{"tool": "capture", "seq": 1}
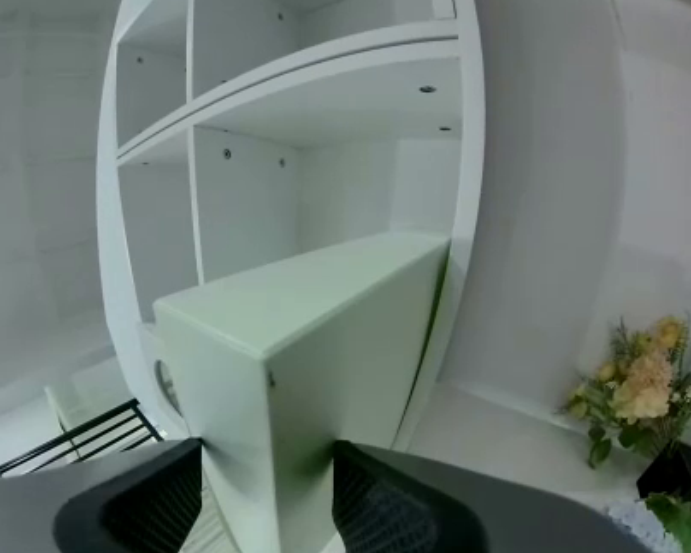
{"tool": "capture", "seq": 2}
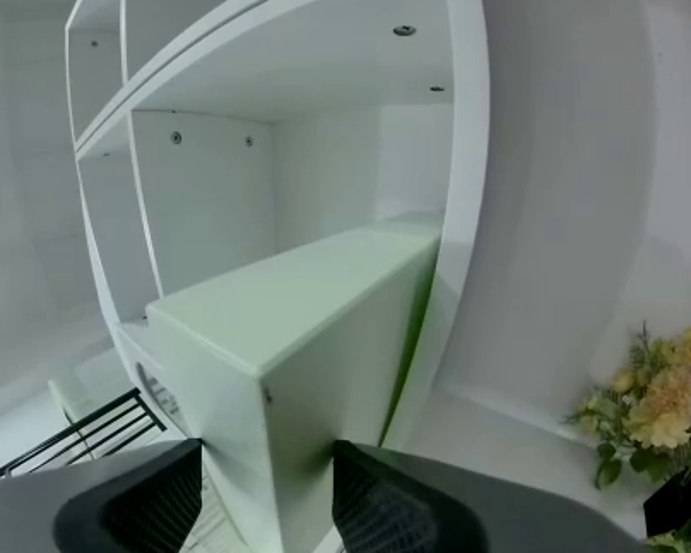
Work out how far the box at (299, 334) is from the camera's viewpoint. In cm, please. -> around 6cm
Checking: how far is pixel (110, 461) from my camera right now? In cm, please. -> around 4cm
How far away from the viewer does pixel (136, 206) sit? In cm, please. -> around 45cm
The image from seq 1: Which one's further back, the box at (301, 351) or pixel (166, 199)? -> pixel (166, 199)
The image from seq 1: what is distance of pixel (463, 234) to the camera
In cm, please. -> around 20cm
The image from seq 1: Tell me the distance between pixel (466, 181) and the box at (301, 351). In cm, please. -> around 19cm
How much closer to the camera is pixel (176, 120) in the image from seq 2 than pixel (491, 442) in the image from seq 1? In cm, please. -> 16cm
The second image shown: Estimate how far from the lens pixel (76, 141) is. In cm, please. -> around 31cm
